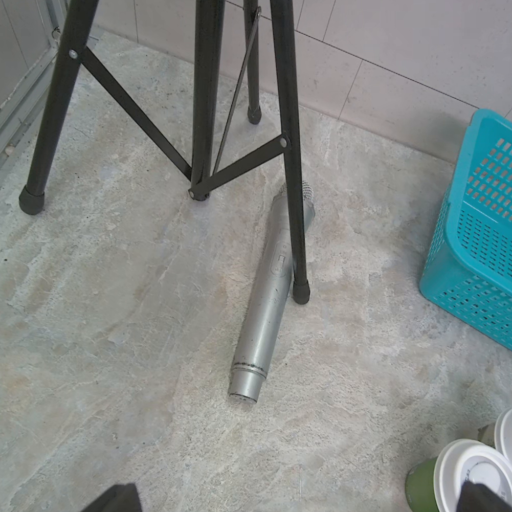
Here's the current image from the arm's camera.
Input: To spot the black tripod leg at (60, 75) near the end of an edge-to-edge sweep of the photo, should the sweep begin at the left or right edge?
Output: right
Input: Looking from the camera, should the label 'the silver microphone at (274, 273) is on the right of the black tripod leg at (60, 75)' be rejected?
Output: no
